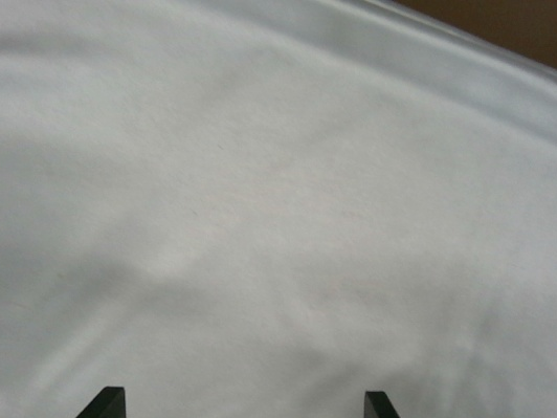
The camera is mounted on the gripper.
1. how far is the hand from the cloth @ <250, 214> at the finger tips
146 millimetres.
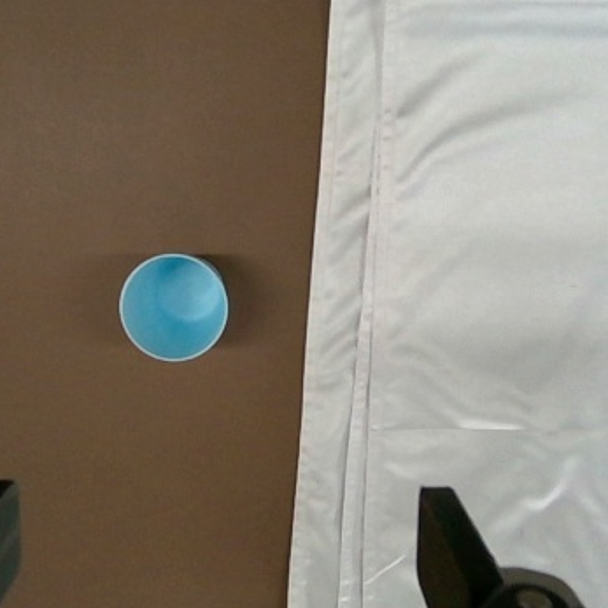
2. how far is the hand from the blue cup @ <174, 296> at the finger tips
398 millimetres.
